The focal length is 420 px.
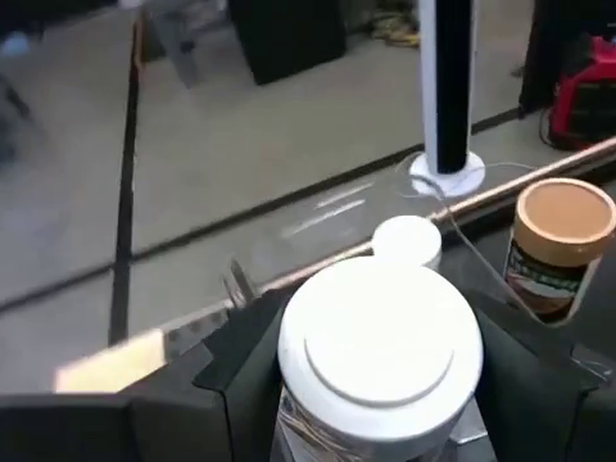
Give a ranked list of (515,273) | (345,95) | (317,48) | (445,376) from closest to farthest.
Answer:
(445,376) → (515,273) → (345,95) → (317,48)

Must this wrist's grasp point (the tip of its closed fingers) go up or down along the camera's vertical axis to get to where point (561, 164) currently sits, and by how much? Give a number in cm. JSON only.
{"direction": "up", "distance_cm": 8.8}

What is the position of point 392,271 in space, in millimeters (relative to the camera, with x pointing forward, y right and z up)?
(100, 21, -10)

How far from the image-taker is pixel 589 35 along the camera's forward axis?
137.4 centimetres

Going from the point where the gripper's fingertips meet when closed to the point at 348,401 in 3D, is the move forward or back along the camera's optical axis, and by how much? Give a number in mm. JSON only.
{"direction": "back", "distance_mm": 28}

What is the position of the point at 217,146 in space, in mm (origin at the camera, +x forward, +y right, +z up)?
(2220, -469, 440)

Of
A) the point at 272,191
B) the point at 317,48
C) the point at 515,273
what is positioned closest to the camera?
the point at 515,273

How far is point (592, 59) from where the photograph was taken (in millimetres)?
1306

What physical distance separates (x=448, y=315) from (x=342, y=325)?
2.4cm

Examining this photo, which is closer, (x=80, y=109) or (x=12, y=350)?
(x=12, y=350)

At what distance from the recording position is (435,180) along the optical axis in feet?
5.23

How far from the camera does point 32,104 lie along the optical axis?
10.491 ft

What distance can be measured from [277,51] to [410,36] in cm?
80.7

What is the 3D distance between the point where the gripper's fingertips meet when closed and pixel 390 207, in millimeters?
1533

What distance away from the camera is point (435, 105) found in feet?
4.53

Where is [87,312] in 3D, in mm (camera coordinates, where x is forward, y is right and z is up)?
(1650, -843, -314)

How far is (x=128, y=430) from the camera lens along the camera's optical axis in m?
0.04

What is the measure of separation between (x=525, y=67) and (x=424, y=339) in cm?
191.5

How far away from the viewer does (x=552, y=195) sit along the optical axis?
264 mm

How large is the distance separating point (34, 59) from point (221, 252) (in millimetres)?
3430

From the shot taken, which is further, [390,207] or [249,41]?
[249,41]

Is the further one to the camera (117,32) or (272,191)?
(117,32)

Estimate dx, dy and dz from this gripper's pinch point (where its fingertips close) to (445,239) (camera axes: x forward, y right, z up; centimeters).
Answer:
(28.2, 11.5, 1.2)

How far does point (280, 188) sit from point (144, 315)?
2.487 feet

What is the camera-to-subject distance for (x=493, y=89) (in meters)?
1.97

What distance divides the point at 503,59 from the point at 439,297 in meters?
2.44

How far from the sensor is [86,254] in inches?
74.37
